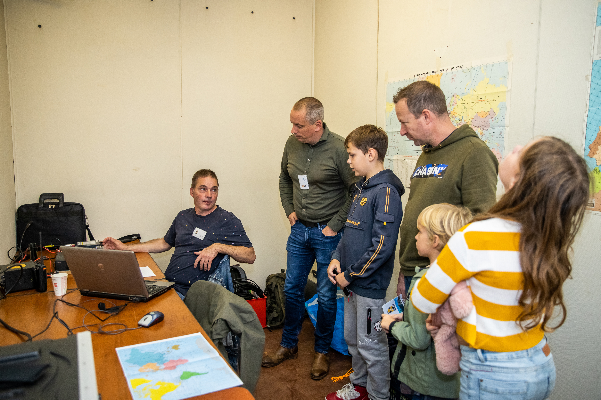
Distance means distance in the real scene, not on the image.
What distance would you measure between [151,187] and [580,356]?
10.2 feet

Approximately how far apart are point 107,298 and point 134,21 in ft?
7.85

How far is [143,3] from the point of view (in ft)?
10.3

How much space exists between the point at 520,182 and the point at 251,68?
3.03 m

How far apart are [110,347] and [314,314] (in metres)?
1.98

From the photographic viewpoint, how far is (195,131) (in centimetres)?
344

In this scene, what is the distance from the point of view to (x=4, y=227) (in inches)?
98.9

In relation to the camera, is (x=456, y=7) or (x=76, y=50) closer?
(x=456, y=7)

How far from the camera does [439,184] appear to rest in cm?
171

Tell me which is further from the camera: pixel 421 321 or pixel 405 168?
pixel 405 168

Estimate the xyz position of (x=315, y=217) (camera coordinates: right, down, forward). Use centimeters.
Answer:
(11, 13, 271)

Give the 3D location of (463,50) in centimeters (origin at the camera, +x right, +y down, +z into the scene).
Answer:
(95, -87, 225)

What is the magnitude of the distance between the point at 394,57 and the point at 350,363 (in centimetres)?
220

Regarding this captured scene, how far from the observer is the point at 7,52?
2.80 meters

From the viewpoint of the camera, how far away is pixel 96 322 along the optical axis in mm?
1498

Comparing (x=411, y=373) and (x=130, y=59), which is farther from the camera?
(x=130, y=59)

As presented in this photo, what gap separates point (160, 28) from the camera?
3230 mm

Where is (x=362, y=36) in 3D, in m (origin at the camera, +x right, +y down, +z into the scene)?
(0.50, -1.31, 3.10)

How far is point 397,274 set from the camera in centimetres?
284

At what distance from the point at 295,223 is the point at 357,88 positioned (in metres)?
1.25

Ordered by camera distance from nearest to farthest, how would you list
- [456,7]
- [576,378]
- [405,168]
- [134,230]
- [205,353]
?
[205,353] < [576,378] < [456,7] < [405,168] < [134,230]

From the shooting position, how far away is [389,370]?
2.06 metres

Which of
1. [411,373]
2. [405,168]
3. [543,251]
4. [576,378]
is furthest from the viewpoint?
[405,168]
